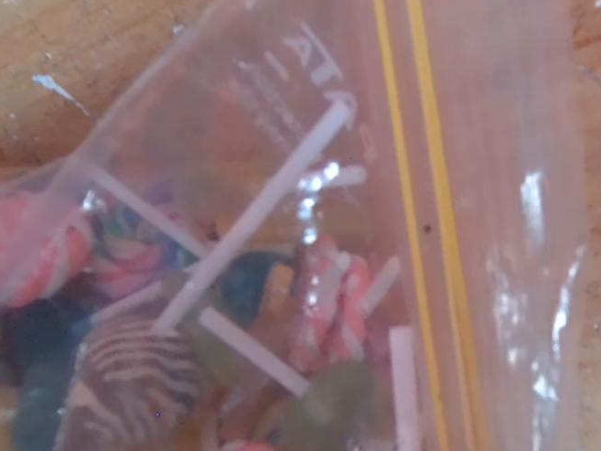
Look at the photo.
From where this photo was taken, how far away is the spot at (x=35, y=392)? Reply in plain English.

Seen from the camera, the spot at (x=35, y=392) lies at a depth of 116 mm.

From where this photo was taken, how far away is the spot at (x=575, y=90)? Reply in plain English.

Seen from the camera, the spot at (x=575, y=90) lies at a depth of 120 mm.

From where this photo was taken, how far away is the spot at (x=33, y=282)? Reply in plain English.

Seen from the camera, the spot at (x=33, y=282) lies at a depth of 122 mm.

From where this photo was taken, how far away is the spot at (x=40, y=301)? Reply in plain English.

Seen from the camera, the spot at (x=40, y=301) lies at a depth of 122 mm.

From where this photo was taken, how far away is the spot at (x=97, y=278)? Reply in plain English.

Seen from the camera, the spot at (x=97, y=278) lies at a depth of 121 mm.

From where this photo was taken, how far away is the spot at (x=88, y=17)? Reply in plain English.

Seen from the camera, the spot at (x=88, y=17) lies at a depth of 155 mm.

